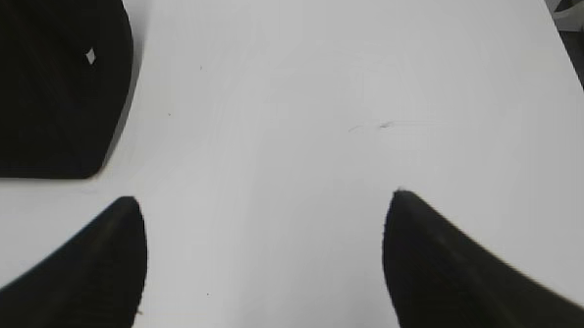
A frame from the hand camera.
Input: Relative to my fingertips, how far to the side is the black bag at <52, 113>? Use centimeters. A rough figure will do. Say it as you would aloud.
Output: fourteen centimetres to the left
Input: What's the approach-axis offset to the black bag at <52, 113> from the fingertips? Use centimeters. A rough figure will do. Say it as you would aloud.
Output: twenty-one centimetres
